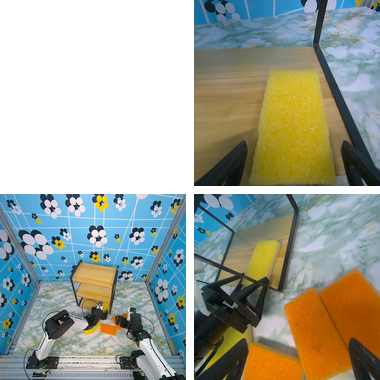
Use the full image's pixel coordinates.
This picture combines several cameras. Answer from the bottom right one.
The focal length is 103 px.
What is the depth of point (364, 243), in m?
0.181
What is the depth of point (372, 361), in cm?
6.4
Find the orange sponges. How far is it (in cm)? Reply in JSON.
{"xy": [314, 330], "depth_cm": 15.7}
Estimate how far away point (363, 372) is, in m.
0.074
